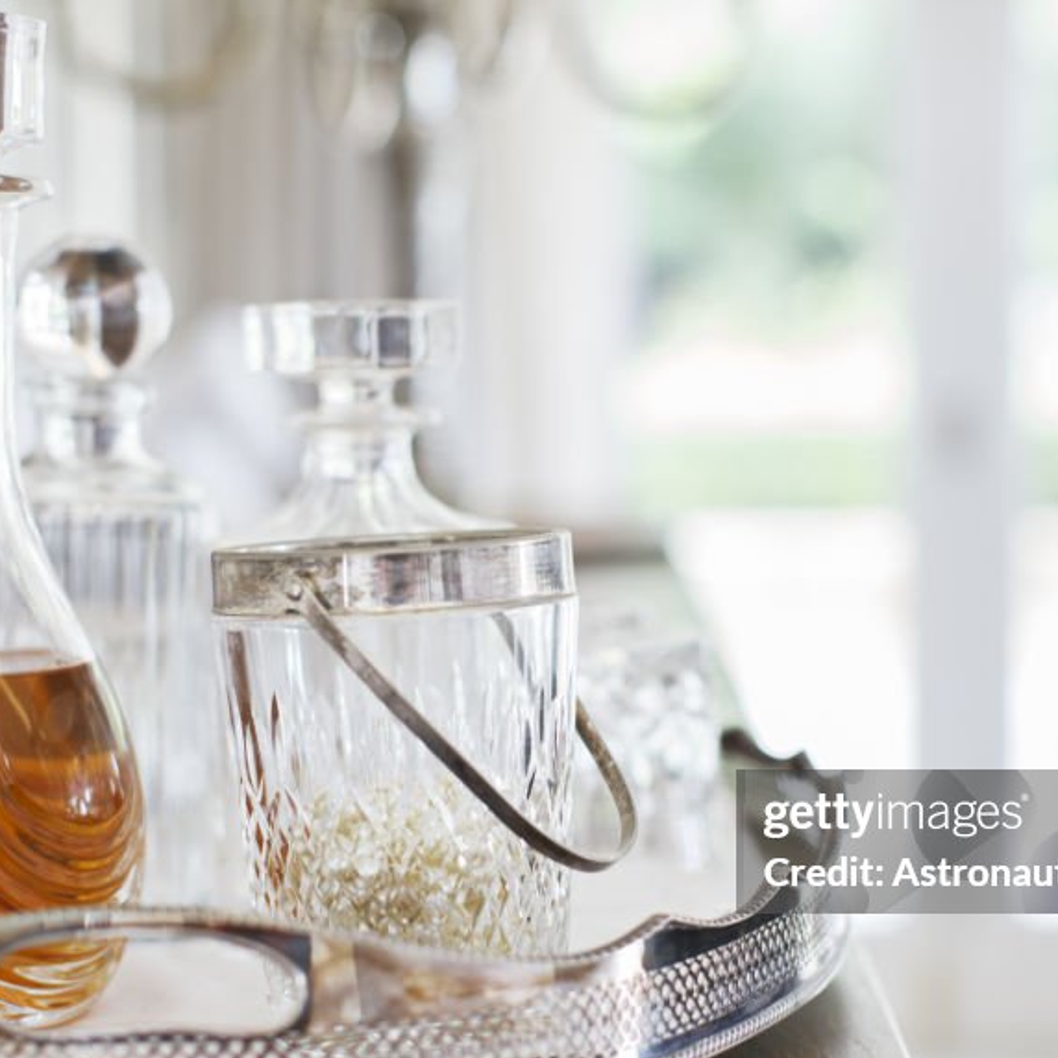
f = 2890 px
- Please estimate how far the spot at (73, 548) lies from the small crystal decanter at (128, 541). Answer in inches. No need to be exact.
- about 1 inch
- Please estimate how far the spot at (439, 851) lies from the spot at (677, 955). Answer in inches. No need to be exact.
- about 3 inches
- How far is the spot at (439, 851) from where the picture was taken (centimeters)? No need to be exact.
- about 94 centimeters
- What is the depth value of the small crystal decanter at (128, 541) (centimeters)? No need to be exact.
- about 117 centimeters
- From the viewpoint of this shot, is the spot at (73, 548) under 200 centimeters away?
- yes
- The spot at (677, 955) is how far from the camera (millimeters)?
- about 911 millimeters
